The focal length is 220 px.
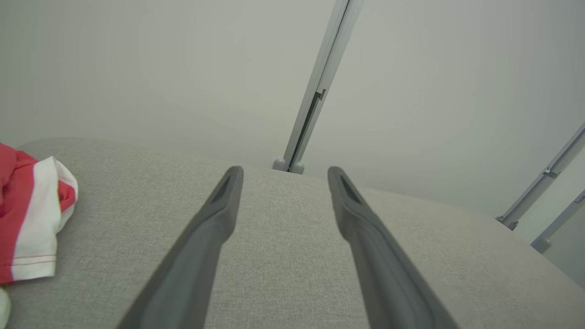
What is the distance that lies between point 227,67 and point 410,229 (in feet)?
1.919

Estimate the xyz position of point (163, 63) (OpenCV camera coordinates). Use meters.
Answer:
(-0.344, -0.257, 0.594)

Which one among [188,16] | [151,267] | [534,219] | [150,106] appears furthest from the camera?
[534,219]

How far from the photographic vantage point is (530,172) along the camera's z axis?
90.3cm

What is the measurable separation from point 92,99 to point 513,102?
134.3cm

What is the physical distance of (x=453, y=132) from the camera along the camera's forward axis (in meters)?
0.779

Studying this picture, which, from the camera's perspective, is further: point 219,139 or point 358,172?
point 358,172

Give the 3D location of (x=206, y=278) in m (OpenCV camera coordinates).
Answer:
(-0.026, 0.038, 0.070)

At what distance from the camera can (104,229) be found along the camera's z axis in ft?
0.758

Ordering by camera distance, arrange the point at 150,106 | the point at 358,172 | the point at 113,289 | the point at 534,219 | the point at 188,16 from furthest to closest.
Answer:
the point at 534,219 → the point at 358,172 → the point at 150,106 → the point at 188,16 → the point at 113,289

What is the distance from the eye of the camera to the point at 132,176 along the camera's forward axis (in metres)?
0.317

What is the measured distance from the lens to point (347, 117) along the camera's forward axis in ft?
2.365

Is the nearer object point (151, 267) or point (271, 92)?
point (151, 267)

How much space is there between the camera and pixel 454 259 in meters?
0.350

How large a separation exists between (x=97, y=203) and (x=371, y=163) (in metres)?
0.767

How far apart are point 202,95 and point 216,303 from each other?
576 millimetres

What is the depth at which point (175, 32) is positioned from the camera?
56.1 centimetres

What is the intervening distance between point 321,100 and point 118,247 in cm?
60.2

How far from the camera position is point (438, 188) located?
905 mm

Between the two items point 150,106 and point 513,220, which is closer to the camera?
point 150,106

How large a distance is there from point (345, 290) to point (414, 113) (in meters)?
0.667

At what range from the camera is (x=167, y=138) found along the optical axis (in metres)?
0.697

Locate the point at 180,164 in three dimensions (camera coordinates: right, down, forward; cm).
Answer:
(-19.0, 1.1, 38.2)
